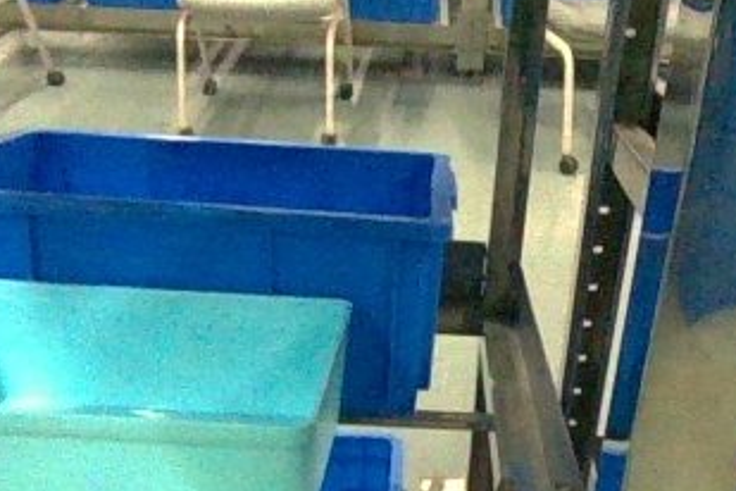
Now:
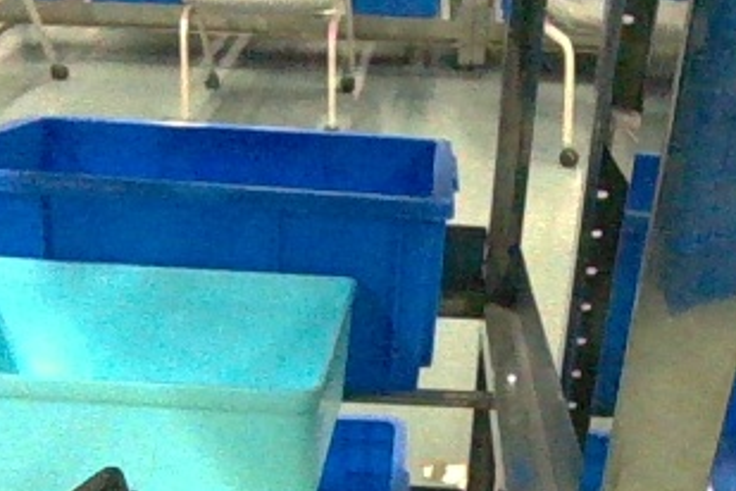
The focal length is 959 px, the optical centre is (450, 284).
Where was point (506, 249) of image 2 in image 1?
[505, 265]
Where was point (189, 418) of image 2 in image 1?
[178, 453]
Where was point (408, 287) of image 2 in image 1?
[406, 309]
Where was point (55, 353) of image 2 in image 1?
[42, 379]
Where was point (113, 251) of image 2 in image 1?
[102, 272]
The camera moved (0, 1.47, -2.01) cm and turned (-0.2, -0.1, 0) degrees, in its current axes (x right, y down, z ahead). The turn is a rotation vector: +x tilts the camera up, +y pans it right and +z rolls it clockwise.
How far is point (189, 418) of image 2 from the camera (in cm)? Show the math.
Same point in image 1: (178, 453)
Lens distortion: small
Corrected for the turn = (178, 453) rotated by (0.2, 0.1, 0) degrees = (180, 449)
Disparity in y = 449 - 418 = 31 px
Pixels from centre = 449 - 284 = 165 px
Depth = (focal length * move down - pixels from centre * move ahead) / disparity = (959 * 1.47 - 165 * (-2.01)) / 31 = (1409.73 - (-331.65)) / 31 = 1741.38 / 31 = 56.2 cm
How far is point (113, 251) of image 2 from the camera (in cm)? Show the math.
Same point in image 1: (102, 272)
Lens distortion: small
Corrected for the turn = (102, 272) rotated by (0.2, 0.1, 0) degrees = (104, 269)
Disparity in y = 269 - 251 = 18 px
Pixels from centre = 269 - 284 = -15 px
Depth = (focal length * move down - pixels from centre * move ahead) / disparity = (959 * 1.47 - (-15) * (-2.01)) / 18 = (1409.73 - 30.15) / 18 = 1379.58 / 18 = 76.6 cm
